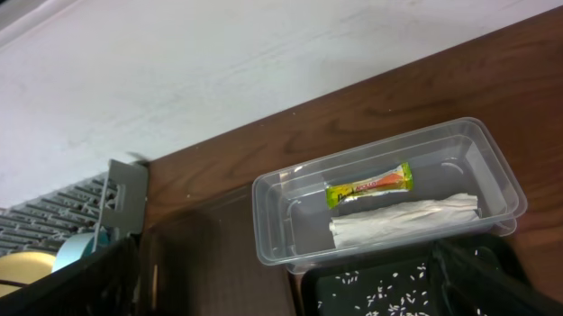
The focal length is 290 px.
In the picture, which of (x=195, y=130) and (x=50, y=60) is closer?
(x=50, y=60)

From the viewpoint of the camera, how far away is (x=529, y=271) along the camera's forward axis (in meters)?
0.360

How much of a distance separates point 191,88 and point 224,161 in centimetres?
16.8

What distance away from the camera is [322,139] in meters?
0.554

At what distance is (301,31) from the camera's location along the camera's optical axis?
0.463m

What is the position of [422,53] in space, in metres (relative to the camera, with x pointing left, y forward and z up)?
(-0.260, 0.538, 0.193)

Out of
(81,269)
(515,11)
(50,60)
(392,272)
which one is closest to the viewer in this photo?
(81,269)

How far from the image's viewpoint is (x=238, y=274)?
19.80 inches

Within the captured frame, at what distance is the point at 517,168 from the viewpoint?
41.1 centimetres

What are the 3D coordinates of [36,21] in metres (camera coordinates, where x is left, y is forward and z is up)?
(0.340, 0.399, 0.190)

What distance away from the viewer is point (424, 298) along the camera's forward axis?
0.386 m

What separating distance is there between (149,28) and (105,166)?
1.366 ft

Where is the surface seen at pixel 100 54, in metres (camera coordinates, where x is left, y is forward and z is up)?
(0.283, 0.451, 0.162)

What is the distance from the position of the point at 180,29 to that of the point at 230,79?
12.2 cm

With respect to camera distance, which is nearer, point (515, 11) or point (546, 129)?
point (546, 129)

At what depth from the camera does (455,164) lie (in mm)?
437

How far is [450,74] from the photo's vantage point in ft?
1.675

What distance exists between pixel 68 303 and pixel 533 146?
541mm

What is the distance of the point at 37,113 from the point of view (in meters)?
0.535

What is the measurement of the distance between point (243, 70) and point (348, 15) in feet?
0.634

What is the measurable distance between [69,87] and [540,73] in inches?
30.30

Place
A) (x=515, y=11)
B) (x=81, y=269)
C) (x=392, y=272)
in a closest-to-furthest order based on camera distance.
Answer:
1. (x=81, y=269)
2. (x=392, y=272)
3. (x=515, y=11)

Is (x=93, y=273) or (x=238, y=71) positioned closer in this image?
(x=93, y=273)
